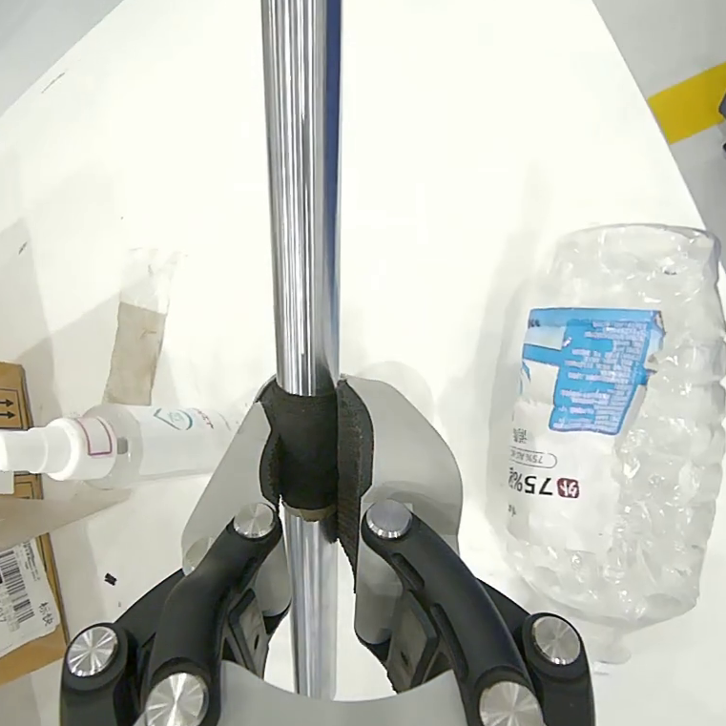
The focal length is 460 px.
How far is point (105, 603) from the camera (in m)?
0.33
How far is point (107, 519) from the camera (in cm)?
33.6
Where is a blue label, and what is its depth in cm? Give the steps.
Pixel: (600, 350)
Opposite edges: (523, 368), (650, 373)
Size in the image = √((650 − 523)² + (373 − 368)²) = 127 px
True size ≈ 4.3 cm
Distance from the camera = focal length × true size / size in the image = 460 × 4.3 / 127 = 15.6 cm
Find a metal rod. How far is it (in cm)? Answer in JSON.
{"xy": [312, 50], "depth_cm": 8.4}
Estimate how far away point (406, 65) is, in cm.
25.1
